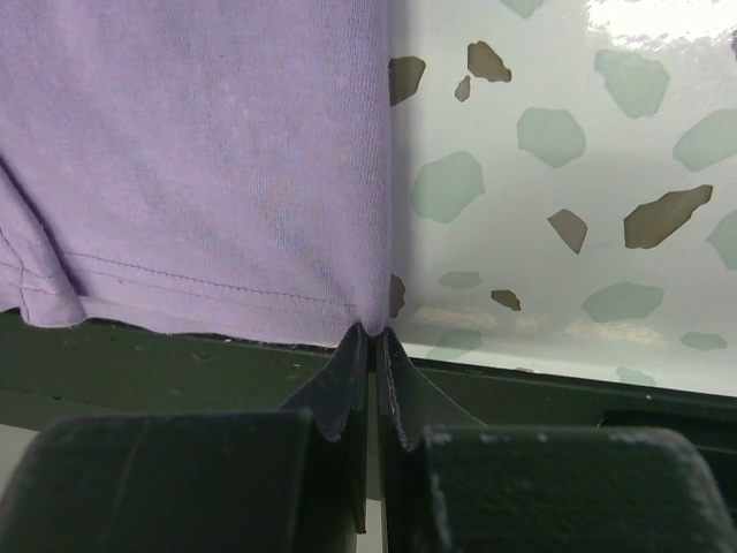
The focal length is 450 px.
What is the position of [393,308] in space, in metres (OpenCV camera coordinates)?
(0.005, 0.008, 0.143)

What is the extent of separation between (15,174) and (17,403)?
0.589ft

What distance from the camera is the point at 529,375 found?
151 mm

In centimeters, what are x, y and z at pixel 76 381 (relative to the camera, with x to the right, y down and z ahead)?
(-14.8, 4.8, 22.1)

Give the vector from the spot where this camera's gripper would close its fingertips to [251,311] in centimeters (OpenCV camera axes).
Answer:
(-4.1, -0.9, 0.2)

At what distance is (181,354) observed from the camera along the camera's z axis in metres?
0.185

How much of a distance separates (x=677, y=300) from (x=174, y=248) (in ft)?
0.474

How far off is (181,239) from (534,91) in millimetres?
105

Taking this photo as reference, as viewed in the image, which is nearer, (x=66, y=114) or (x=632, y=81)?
(x=632, y=81)

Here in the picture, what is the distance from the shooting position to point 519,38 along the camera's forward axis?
86 millimetres

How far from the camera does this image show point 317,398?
0.291 feet

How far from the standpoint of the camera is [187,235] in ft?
0.443

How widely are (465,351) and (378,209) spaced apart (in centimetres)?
6.3

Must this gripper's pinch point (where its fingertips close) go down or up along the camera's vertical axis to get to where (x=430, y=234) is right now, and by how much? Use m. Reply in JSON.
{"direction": "up", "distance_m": 0.031}

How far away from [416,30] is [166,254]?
0.331 feet

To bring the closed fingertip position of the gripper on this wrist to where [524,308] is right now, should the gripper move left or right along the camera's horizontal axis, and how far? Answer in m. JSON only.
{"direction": "right", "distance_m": 0.044}

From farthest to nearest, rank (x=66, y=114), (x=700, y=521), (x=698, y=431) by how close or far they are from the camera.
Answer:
1. (x=698, y=431)
2. (x=66, y=114)
3. (x=700, y=521)

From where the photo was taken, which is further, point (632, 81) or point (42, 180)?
point (42, 180)

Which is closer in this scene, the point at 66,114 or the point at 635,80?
the point at 635,80

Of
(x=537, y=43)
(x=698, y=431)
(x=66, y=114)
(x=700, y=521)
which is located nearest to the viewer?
(x=700, y=521)

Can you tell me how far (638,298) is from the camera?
0.121 m

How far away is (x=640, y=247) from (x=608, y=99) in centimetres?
3.9

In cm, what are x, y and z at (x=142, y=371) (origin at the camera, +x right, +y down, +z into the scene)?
(-10.5, 3.9, 20.1)

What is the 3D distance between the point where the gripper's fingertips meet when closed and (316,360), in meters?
0.030

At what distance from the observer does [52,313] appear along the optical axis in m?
0.174

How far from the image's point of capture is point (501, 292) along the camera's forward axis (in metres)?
0.130

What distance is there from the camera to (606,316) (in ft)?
0.417
